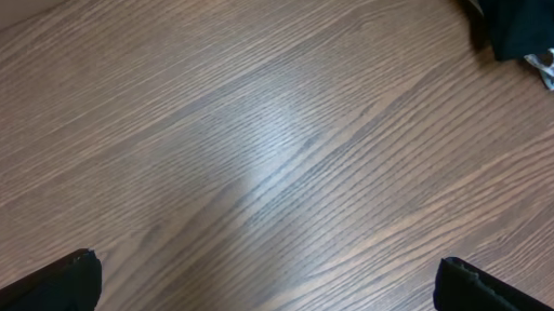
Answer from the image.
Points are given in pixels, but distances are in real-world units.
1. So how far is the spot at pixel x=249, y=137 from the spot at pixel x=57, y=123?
19.4 cm
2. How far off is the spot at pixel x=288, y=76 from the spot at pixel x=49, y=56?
25.0 cm
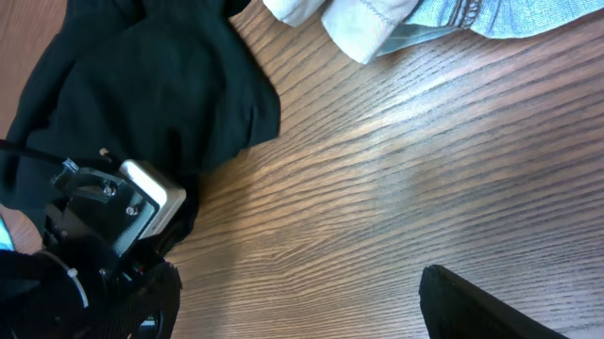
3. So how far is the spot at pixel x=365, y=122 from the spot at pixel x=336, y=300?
14.6 cm
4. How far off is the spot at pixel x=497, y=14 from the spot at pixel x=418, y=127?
7.2 cm
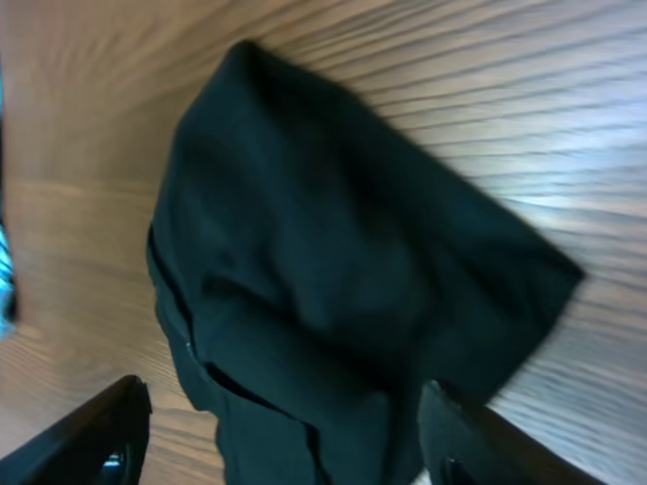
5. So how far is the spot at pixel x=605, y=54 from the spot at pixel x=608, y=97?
1.7 cm
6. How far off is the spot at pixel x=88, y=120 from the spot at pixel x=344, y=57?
25.4 cm
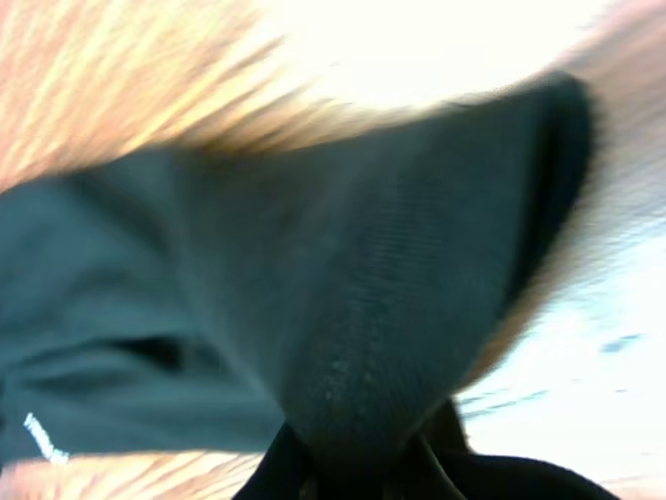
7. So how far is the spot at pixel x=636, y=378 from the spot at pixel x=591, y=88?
10.4 cm
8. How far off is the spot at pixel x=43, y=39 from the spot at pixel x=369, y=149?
15.8 cm
